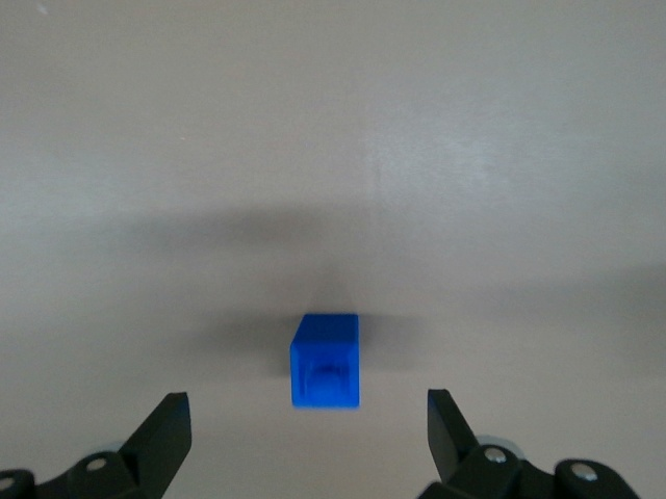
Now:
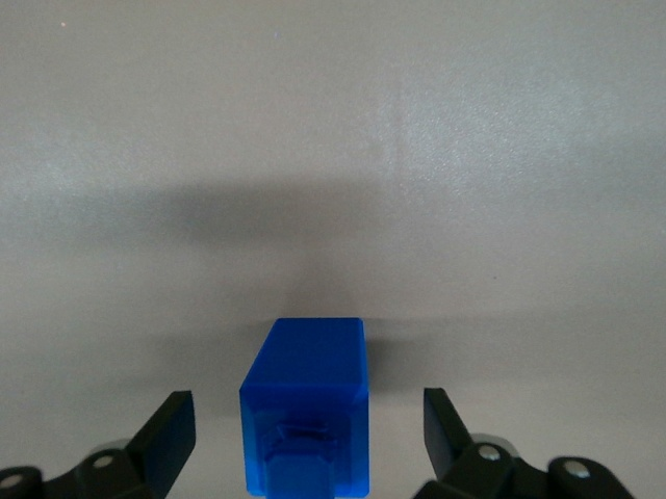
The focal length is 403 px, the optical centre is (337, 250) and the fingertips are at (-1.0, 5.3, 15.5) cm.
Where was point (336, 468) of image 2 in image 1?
[341, 386]
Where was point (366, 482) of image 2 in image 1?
[357, 400]
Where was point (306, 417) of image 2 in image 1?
[325, 364]
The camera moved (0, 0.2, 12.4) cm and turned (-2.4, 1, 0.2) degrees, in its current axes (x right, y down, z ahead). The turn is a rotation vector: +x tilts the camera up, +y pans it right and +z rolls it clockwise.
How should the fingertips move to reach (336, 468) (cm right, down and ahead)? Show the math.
Same point in image 1: (341, 386)
Lens distortion: small
With the camera's turn undone = (341, 386) rotated by (2.4, -1, -0.2) degrees = (334, 367)
Parallax in y = 367 - 468 = -101 px
Pixels from centre = 367 - 250 = 117 px
Depth = (focal length * move down - pixels from centre * move ahead) / parallax = (403 * 0.2 - 117 * 12.4) / (-101) = (80.6 - 1450.8) / (-101) = -1370.2 / (-101) = 13.6 cm
Right of the camera = (x - centre x) * depth / focal length = (336 - 337) * 13.6 / 403 = 0.0 cm
Down from the camera = (y - centre y) * depth / focal length = (468 - 250) * 13.6 / 403 = 7.4 cm
From the fingertips = (right, down, depth) - fingertips = (0.0, 7.4, 13.6) - (-1.0, 5.3, 15.5) = (1.0, 2.1, -1.9) cm
If I closed now, would that point be between the fingertips? no
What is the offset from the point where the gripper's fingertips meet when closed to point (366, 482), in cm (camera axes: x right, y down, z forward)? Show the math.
Same point in image 1: (357, 400)
Lens distortion: small
With the camera's turn undone = (357, 400) rotated by (2.4, -1, -0.2) degrees = (350, 381)
Parallax in y = 381 - 482 = -101 px
Pixels from centre = 381 - 250 = 131 px
Depth = (focal length * move down - pixels from centre * move ahead) / parallax = (403 * 0.2 - 131 * 12.4) / (-101) = (80.6 - 1624.4) / (-101) = -1543.8 / (-101) = 15.3 cm
Right of the camera: about 1.1 cm
Down from the camera: about 9.0 cm
From the fingertips = (right, down, depth) - fingertips = (1.1, 9.0, 15.3) - (-1.0, 5.3, 15.5) = (2.1, 3.7, -0.2) cm
If I closed now, would that point be between the fingertips? no
